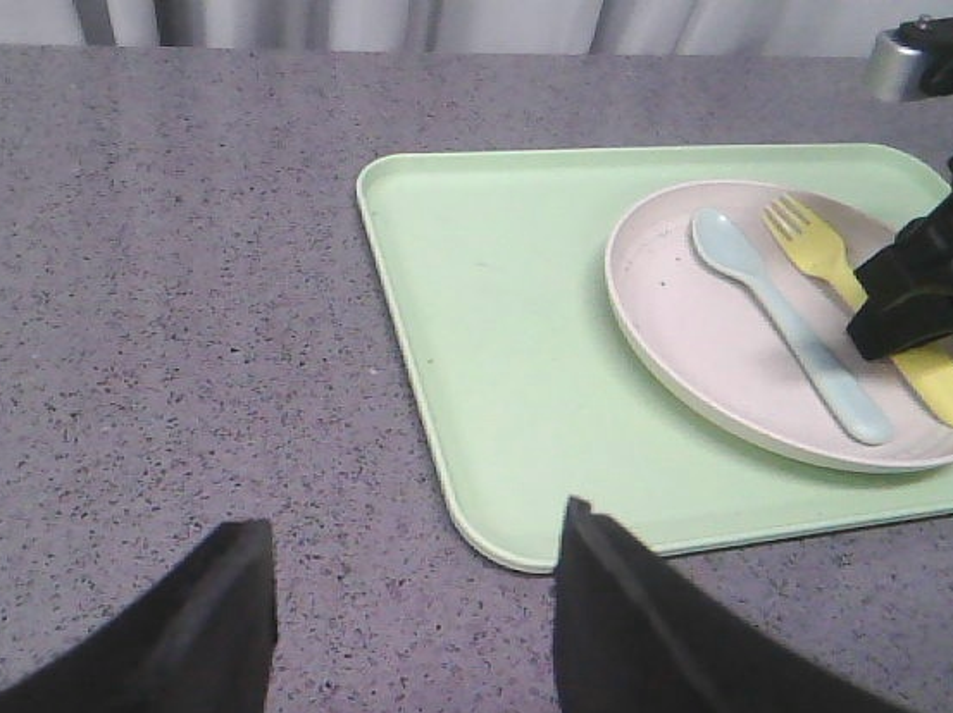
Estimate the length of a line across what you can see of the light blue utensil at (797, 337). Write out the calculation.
Actual span ≈ 15.8 cm
Edge pixels: (696, 213), (883, 442)
Span in the image = √((883 − 696)² + (442 − 213)²) = 296 px
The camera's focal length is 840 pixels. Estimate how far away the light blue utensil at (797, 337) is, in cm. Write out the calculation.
Depth = focal length × actual span ÷ span in the image = 840 × 15.8 ÷ 296 = 44.8 cm
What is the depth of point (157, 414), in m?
0.355
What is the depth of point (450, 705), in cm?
29.0
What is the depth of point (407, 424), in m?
0.369
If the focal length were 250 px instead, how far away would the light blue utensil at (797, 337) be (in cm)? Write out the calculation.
Depth = focal length × actual span ÷ span in the image = 250 × 15.8 ÷ 296 = 13.3 cm
